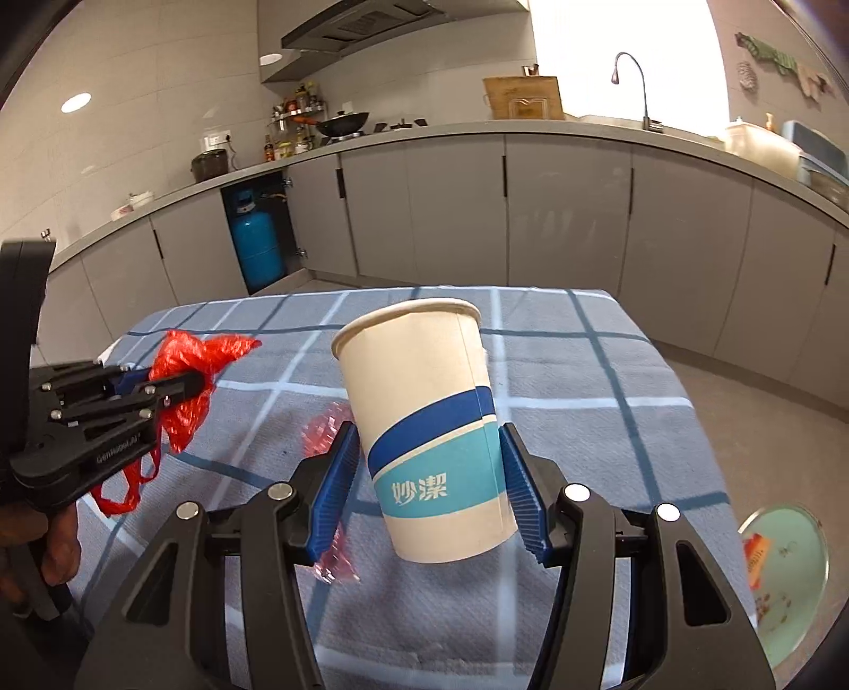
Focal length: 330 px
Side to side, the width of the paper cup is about 0.046m.
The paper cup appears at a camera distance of 0.101m.
